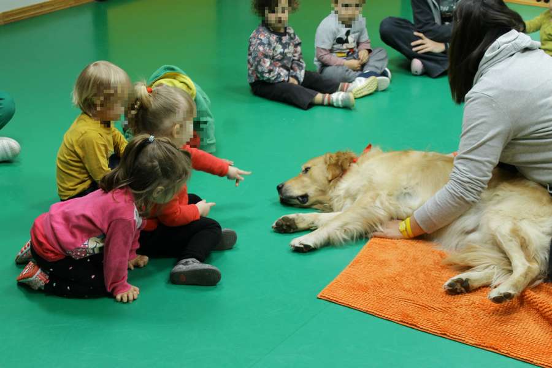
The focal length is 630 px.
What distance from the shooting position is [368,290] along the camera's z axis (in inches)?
110

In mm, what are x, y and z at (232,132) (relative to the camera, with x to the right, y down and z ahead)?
(-324, -383, 4672)

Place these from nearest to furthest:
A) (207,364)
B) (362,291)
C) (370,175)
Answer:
(207,364) < (362,291) < (370,175)

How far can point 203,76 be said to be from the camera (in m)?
5.83

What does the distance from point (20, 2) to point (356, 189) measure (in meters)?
5.72

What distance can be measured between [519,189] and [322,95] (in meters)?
2.54

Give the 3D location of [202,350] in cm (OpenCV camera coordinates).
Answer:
(-28, 64, 244)

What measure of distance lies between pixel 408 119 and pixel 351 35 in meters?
1.31

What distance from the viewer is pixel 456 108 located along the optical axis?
197 inches

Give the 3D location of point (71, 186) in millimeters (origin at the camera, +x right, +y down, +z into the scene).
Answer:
(-1060, 11, 3277)

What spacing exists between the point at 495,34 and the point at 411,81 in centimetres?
309

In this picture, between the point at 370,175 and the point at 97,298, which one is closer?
the point at 97,298

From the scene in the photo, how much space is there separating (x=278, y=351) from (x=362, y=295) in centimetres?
52

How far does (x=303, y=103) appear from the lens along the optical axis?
202 inches

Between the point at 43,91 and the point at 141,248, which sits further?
the point at 43,91

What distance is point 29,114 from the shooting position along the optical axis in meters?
4.84

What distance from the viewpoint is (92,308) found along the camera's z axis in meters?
2.70

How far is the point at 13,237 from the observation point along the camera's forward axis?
3.24m

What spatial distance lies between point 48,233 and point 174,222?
1.96 feet

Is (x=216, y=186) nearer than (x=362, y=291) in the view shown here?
No

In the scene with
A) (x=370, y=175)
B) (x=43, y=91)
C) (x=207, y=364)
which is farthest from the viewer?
(x=43, y=91)

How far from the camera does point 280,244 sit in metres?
3.25

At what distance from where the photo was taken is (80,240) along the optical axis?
2.65 meters
